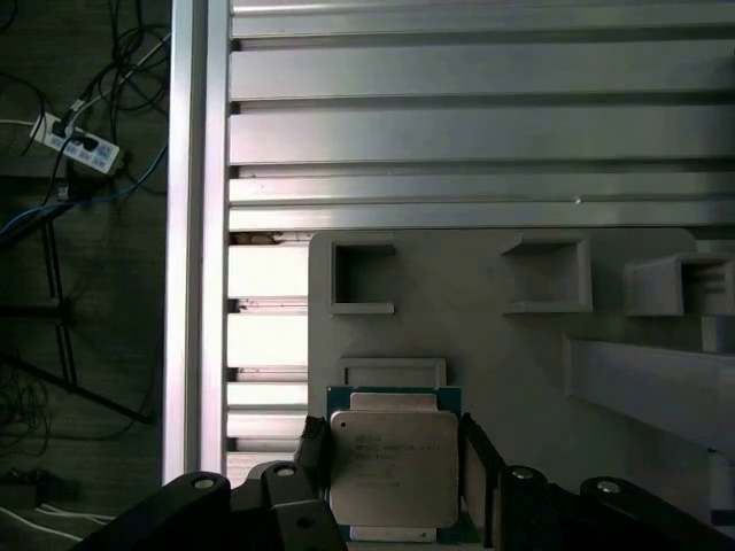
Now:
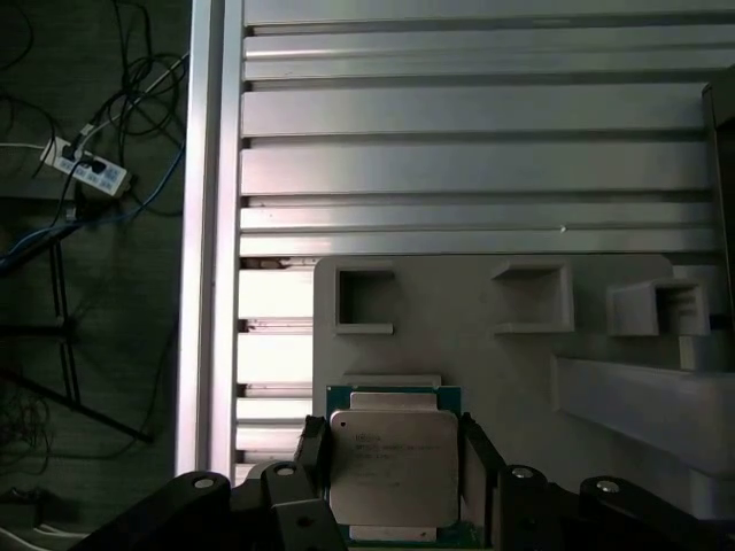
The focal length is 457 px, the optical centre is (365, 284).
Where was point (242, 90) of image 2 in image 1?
[230, 49]
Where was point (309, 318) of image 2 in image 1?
[304, 297]
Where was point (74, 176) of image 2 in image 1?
[64, 153]
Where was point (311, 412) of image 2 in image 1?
[308, 403]
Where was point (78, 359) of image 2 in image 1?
[75, 341]
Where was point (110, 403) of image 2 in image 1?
[108, 384]
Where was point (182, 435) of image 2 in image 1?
[169, 422]
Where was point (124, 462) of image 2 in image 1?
[123, 443]
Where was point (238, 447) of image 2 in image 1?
[229, 434]
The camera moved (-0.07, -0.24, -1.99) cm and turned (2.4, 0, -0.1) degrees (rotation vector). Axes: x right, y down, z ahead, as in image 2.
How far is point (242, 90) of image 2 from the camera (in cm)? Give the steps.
Match in image 1: (230, 49)
Lens distortion: small
Without the rotation = (230, 49) rotated by (-2.4, 0, 0.1) degrees = (233, 72)
Disparity in y = 72 - 90 = -18 px
Pixels from centre = 72 - 284 = -212 px
Depth = (focal length × move down - pixels from centre × move ahead) / disparity = (457 × (-0.24) - (-212) × (-1.99)) / (-18) = (-109.68 - 421.88) / (-18) = -531.56 / (-18) = 29.5 cm
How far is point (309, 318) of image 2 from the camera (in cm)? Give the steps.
Match in image 1: (304, 297)
Lens distortion: small
Without the rotation = (304, 297) rotated by (-2.4, 0, 0.1) degrees = (304, 316)
Disparity in x = 304 - 309 = -5 px, too small to triangulate
Estimated depth ≈ 28.4 cm
